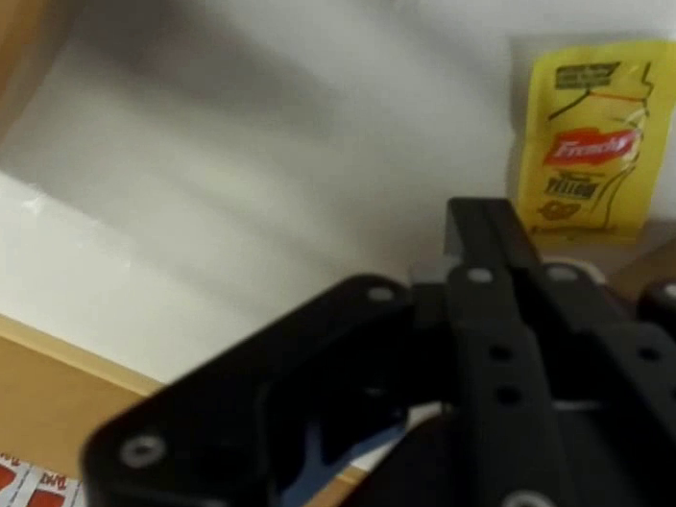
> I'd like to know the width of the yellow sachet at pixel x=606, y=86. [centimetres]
~4.0 centimetres
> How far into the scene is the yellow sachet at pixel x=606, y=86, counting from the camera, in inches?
~7.5 inches
